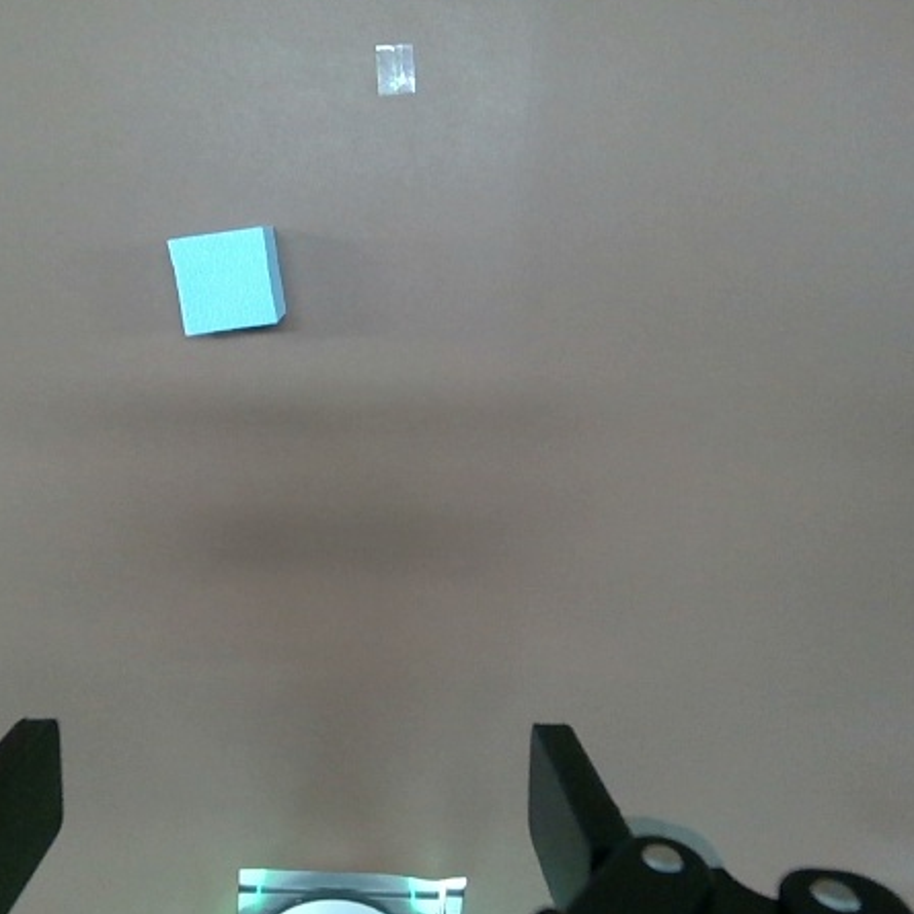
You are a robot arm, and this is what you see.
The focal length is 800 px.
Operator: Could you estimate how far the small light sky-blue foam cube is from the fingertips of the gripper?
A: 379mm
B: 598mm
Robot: A
